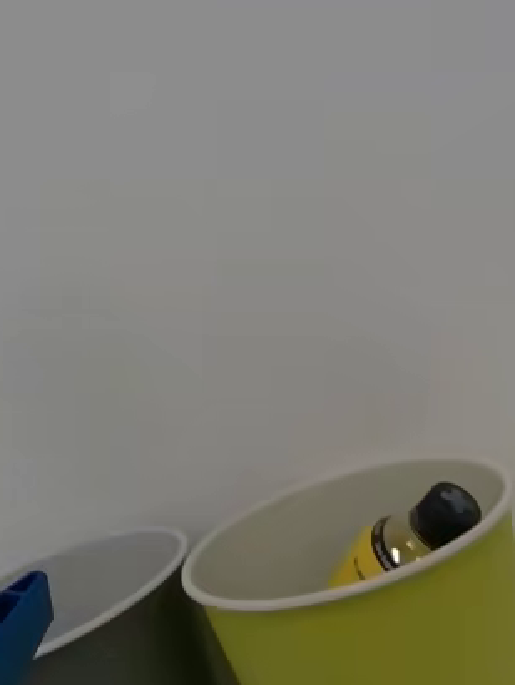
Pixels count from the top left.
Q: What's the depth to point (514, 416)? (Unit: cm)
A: Around 46.4 cm.
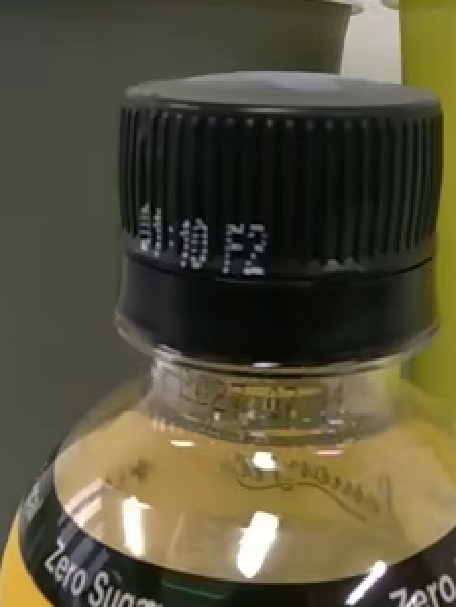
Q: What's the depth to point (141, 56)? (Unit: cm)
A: Around 19.1 cm.
